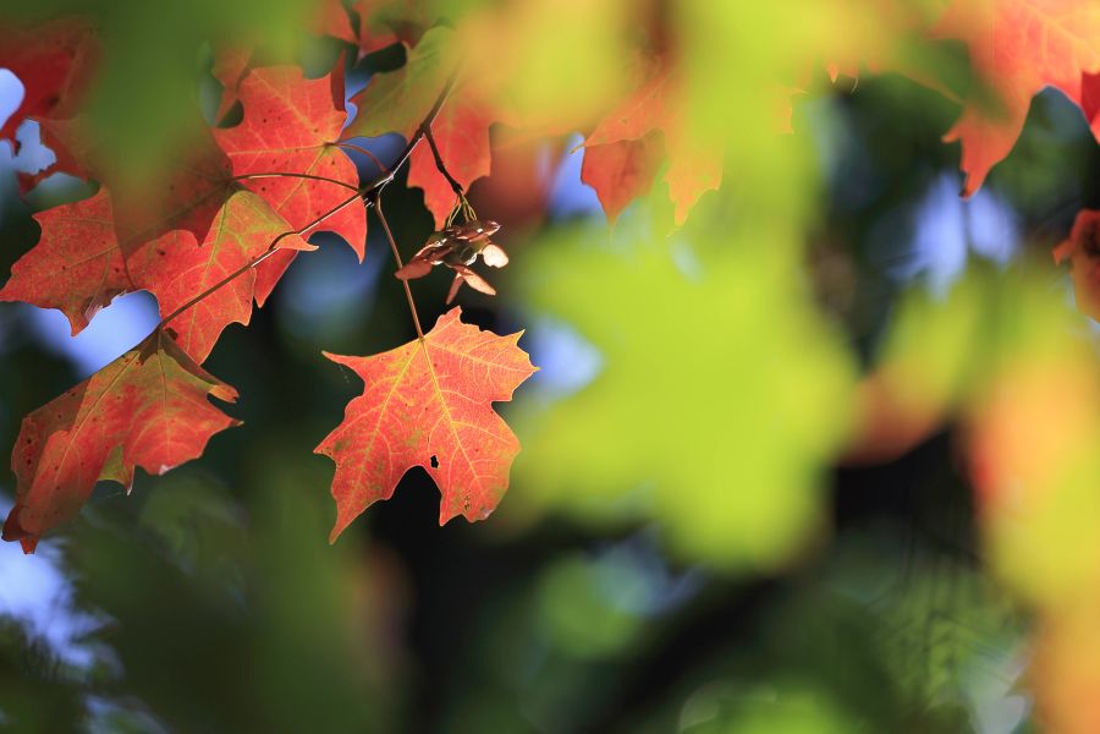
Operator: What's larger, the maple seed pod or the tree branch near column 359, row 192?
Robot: It'd be the tree branch.
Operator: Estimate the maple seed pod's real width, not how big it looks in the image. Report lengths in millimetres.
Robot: Approximately 20 mm.
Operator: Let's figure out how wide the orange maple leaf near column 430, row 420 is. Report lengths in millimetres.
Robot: Probably around 76 mm.
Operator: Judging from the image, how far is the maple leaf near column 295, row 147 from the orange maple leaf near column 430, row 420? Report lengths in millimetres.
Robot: 104 mm or so.
